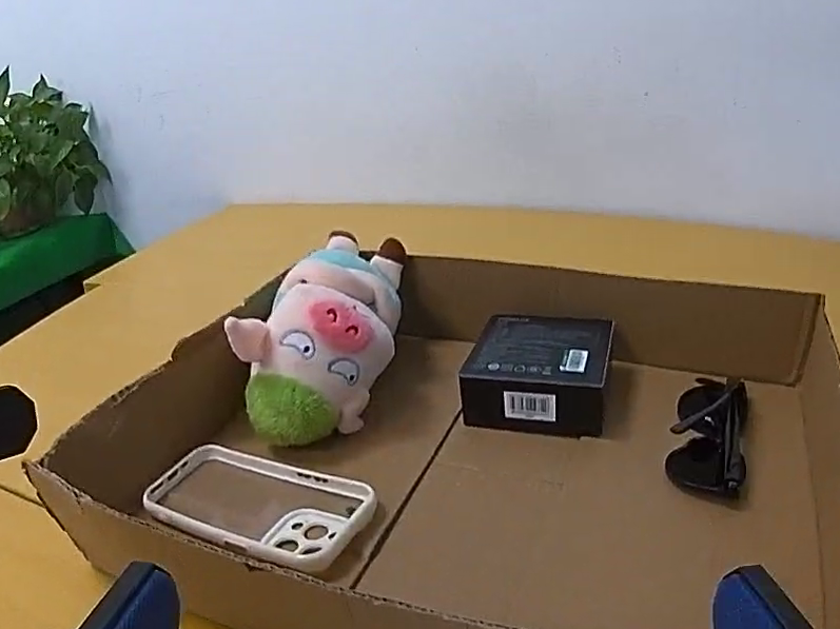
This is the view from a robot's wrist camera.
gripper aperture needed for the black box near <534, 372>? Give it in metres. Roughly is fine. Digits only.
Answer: 0.10
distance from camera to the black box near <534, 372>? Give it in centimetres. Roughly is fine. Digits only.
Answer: 44
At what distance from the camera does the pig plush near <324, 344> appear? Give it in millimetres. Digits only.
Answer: 417
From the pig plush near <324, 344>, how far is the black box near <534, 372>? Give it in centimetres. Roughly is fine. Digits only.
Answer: 14
